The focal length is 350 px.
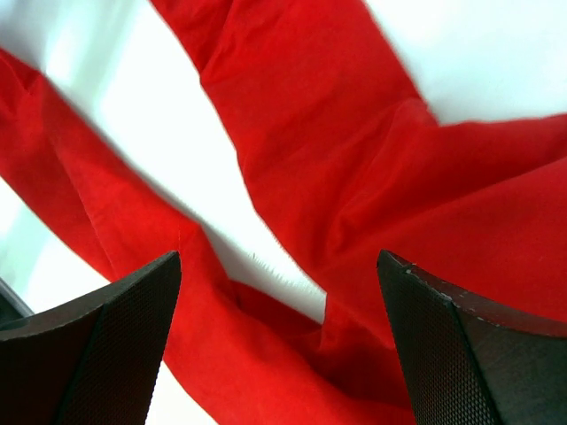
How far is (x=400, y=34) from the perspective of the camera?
26.0 cm

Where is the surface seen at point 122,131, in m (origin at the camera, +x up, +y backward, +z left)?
(0.084, -0.354, 0.163)

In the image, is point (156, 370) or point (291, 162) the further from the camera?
point (291, 162)

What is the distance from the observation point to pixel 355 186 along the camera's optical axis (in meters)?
0.24

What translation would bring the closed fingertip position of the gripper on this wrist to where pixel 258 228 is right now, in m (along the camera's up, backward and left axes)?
(0.007, -0.147, 0.018)

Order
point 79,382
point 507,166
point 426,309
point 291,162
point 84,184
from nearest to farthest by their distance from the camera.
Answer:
point 79,382 < point 426,309 < point 507,166 < point 291,162 < point 84,184

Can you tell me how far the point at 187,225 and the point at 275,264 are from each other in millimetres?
83

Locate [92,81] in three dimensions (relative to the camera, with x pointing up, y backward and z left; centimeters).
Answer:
(14.2, -37.1, 20.5)

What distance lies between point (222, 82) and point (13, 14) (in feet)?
1.09

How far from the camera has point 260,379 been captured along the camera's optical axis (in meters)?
0.23

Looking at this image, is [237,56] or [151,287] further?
[237,56]

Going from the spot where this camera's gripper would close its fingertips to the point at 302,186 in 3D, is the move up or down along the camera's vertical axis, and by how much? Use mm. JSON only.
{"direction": "up", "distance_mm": 40}

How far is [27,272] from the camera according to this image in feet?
1.31

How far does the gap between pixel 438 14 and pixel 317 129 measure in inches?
4.76

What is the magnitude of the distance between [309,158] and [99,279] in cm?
26.0

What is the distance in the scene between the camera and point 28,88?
399mm

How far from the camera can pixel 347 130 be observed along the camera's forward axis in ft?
0.82

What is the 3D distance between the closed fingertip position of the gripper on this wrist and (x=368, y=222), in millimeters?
97

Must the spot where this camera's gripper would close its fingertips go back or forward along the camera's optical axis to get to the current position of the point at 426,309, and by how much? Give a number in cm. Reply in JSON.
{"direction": "back", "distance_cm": 4.7}

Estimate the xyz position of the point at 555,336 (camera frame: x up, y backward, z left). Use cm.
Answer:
(-2.1, -5.9, -4.7)

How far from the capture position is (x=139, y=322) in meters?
0.11

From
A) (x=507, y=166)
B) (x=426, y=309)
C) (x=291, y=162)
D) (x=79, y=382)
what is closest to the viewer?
(x=79, y=382)

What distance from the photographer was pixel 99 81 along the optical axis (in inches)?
14.47

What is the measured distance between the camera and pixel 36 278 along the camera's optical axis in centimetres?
39.4

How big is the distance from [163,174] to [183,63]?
0.11m

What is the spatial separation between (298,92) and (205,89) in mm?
90

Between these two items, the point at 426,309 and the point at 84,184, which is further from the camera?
the point at 84,184
